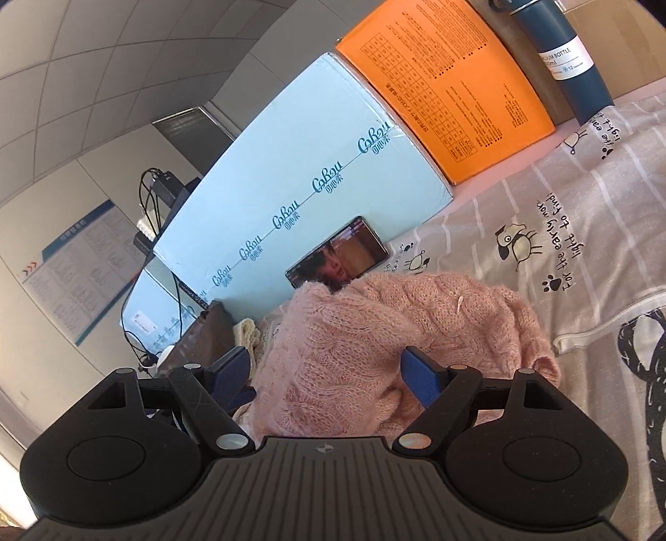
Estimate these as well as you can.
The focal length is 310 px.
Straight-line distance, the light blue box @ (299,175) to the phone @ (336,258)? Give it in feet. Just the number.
0.4

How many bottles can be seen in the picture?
There is one bottle, at the top right.

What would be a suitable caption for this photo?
A gripper reaches toward a fuzzy pink knit on a bed with boxes lined up behind it.

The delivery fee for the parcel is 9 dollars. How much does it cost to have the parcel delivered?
9 dollars

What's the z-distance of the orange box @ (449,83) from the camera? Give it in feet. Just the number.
1.1

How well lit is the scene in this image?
It is lit by fairly soft, even indoor light, with most objects clearly visible.

